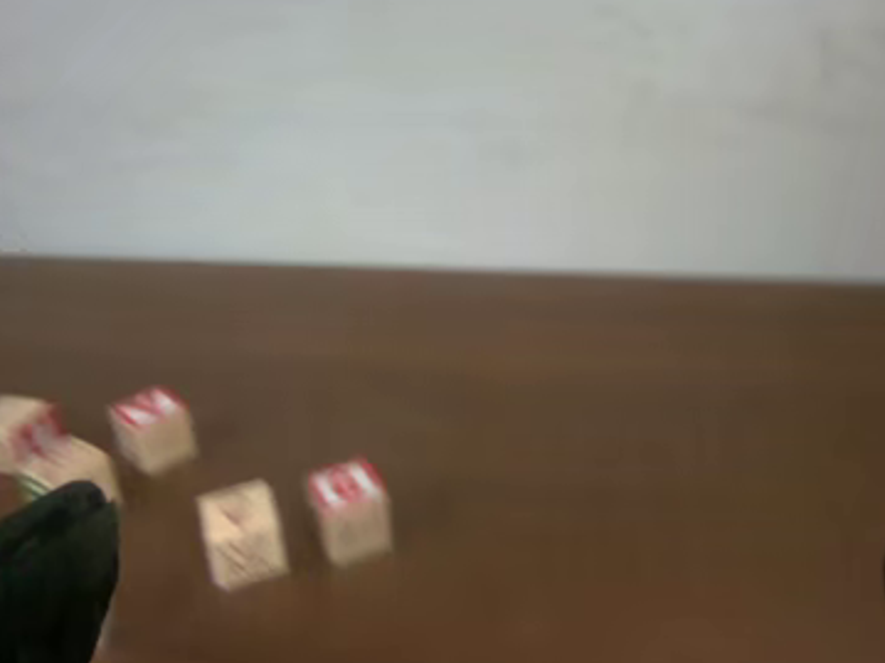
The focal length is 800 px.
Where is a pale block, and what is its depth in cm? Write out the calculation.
Position in the image: (240, 521)
Opposite edges: (231, 488), (252, 582)
Apparent span = √((252 − 231)² + (582 − 488)²) = 96 px
True span ≈ 4.2 cm
Distance = focal length × true span ÷ apparent span = 800 × 4.2 ÷ 96 = 35.0 cm
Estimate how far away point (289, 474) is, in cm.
42.6
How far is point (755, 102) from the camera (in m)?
0.574
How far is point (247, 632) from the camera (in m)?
0.333
